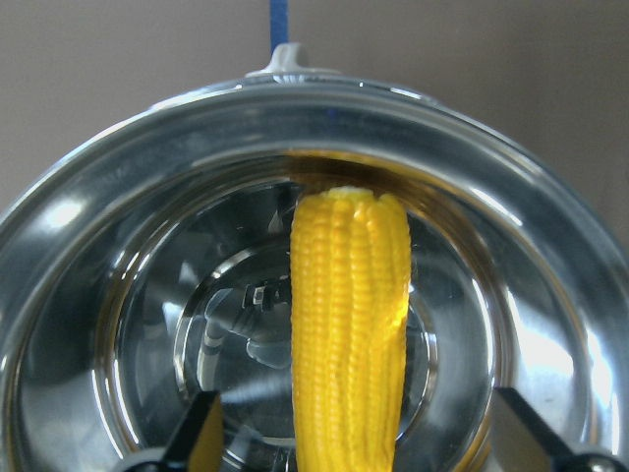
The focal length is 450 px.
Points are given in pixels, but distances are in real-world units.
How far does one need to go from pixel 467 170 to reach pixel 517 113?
0.491 ft

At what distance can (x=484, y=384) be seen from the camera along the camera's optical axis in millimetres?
227

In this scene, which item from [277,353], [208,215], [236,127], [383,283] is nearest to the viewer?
[236,127]

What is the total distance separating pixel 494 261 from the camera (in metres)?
0.19

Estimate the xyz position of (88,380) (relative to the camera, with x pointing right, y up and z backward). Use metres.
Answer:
(-0.097, -0.061, -0.191)

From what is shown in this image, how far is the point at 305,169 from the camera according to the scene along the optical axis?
180 millimetres

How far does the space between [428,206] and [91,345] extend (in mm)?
152

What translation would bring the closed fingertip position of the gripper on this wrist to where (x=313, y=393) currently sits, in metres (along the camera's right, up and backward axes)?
(-0.014, -0.006, -0.024)

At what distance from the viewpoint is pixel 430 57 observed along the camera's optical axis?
25.7 cm

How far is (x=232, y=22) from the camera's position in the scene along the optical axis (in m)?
0.25

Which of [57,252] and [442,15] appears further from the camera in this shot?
[442,15]

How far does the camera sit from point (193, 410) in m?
0.13

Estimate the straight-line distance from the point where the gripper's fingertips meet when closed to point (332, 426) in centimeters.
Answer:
2.9

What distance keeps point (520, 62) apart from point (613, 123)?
0.216ft

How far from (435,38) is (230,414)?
0.23 m

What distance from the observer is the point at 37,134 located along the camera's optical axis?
0.845 feet

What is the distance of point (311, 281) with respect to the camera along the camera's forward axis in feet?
0.60

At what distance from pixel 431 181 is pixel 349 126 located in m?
0.03

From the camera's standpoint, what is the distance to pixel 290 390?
0.24 metres

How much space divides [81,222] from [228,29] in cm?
16.1

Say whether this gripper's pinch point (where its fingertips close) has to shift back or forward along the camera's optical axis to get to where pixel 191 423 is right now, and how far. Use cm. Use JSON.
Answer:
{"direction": "back", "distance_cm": 3.6}

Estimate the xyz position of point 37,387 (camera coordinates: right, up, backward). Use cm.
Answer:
(-10.2, -5.5, -16.4)

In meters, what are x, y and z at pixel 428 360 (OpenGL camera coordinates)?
(0.058, -0.066, -0.238)

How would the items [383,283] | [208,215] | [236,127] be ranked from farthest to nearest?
[208,215] > [383,283] > [236,127]

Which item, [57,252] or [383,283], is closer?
[57,252]

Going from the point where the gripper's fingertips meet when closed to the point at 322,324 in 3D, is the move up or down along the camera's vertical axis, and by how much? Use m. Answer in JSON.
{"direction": "up", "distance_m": 0.023}

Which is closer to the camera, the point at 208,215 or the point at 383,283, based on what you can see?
the point at 383,283
